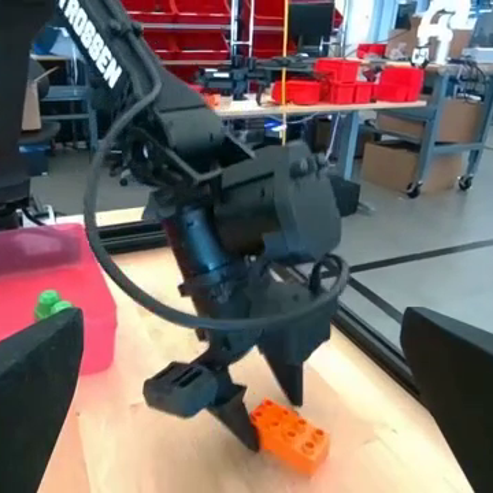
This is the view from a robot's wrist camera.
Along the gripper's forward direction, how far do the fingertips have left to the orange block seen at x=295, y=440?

Approx. 17.4 centimetres.

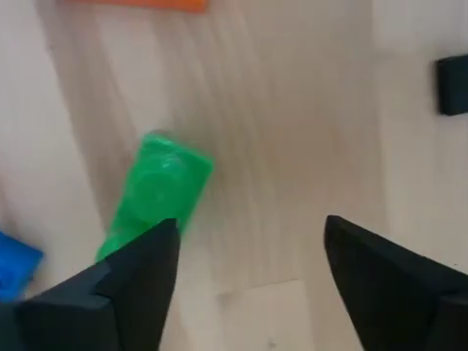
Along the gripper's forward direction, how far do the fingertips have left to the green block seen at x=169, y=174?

Approx. 1.7 centimetres.

